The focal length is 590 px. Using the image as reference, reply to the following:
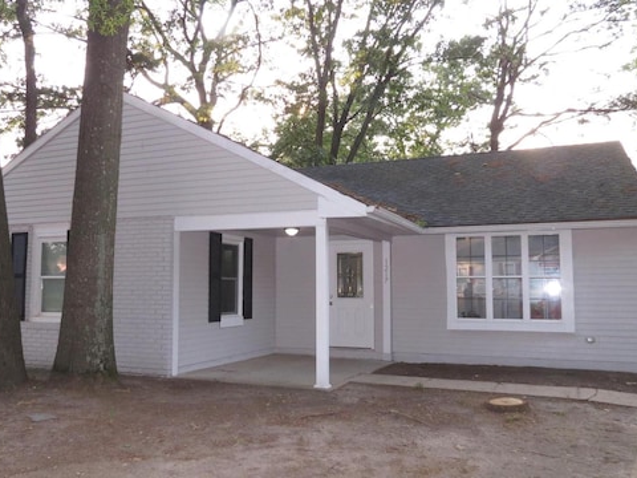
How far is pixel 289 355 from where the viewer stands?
1240 centimetres

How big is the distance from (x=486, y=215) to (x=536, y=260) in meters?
1.17

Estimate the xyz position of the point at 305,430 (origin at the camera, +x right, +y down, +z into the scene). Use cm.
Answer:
(-13, 198, 609)

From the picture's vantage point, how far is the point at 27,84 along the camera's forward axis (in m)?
16.1

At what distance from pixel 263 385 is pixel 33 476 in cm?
444

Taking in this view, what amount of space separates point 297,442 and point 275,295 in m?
7.18

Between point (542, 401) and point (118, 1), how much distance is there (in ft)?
26.3

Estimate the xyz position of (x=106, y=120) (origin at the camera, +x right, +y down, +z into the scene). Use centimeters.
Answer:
(-306, -172, 832)

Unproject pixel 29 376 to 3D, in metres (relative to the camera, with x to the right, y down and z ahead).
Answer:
(-4.52, 2.15, 8.94)

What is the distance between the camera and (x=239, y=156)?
362 inches

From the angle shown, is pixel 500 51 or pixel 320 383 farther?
pixel 500 51

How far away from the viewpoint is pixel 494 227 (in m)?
10.6

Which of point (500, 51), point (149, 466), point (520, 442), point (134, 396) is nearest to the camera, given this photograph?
point (149, 466)

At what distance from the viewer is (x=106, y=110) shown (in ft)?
27.3

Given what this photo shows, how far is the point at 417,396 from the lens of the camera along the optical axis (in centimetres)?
801

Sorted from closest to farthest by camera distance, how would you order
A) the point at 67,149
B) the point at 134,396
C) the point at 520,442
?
the point at 520,442 → the point at 134,396 → the point at 67,149

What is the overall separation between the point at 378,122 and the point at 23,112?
13564mm

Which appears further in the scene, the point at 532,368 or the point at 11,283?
the point at 532,368

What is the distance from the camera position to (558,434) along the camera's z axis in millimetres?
6154

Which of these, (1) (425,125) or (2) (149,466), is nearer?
(2) (149,466)

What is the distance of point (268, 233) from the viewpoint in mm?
11935

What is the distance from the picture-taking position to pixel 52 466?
4759 mm

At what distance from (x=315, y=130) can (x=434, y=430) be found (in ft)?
62.4
